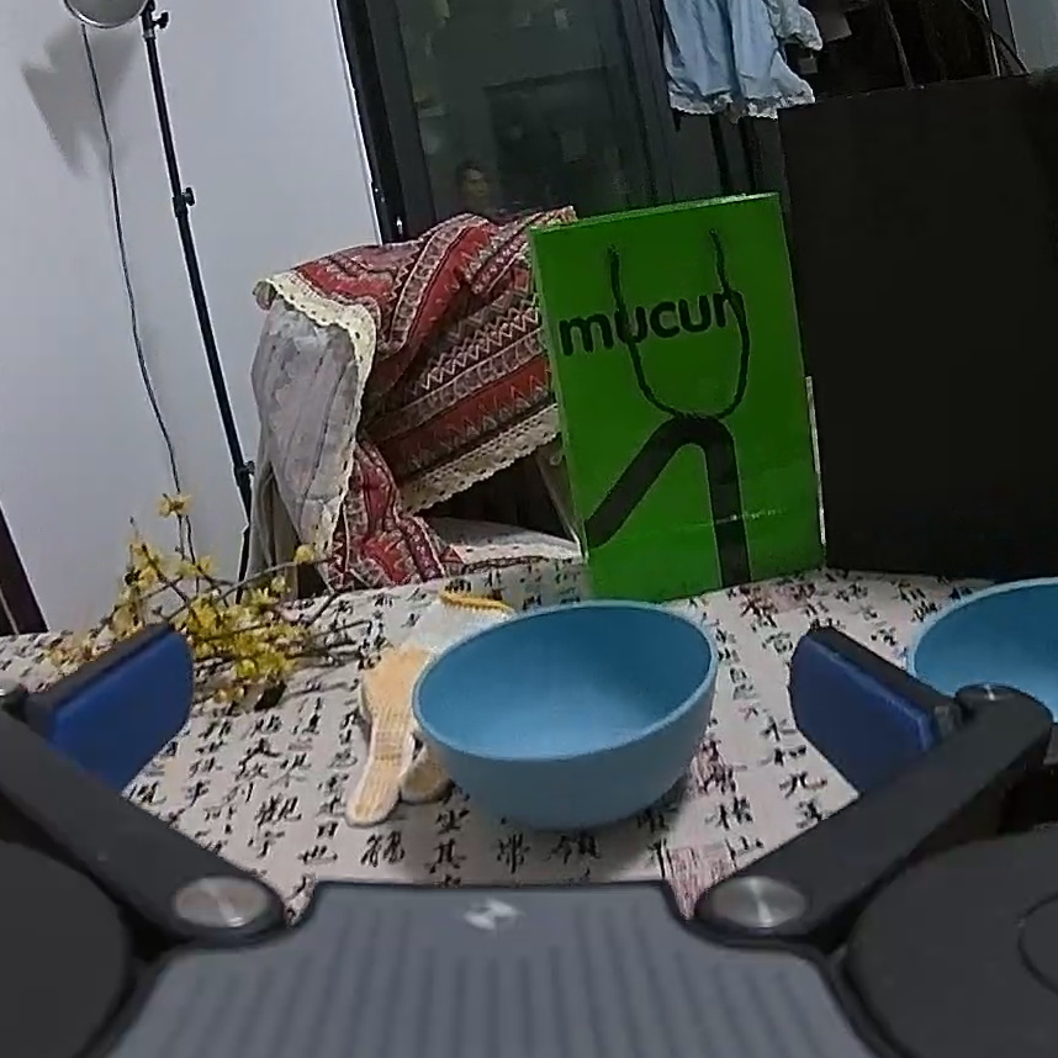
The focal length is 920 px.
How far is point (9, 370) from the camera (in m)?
1.48
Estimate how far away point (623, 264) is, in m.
0.60
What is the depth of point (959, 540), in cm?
57.4
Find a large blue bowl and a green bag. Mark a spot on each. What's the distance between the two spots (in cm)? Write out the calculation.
Large blue bowl: at (564, 714), depth ≈ 49.8 cm
Green bag: at (666, 308), depth ≈ 60.5 cm
Gap across the image ≈ 25.1 cm
Depth gap = 60.5 - 49.8 = 10.7 cm
Straight-line distance = √(gap across the image² + depth gap²) = √(25.1² + 10.7²) = 27.3 cm
